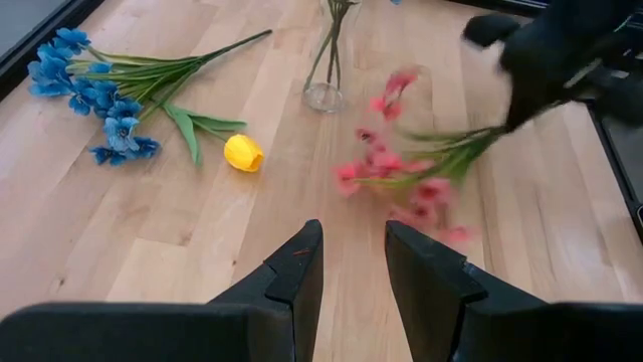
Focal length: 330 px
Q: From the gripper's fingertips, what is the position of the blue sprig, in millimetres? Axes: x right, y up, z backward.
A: -238, 105, -220
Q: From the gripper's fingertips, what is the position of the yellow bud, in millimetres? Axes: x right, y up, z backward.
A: -91, 51, -213
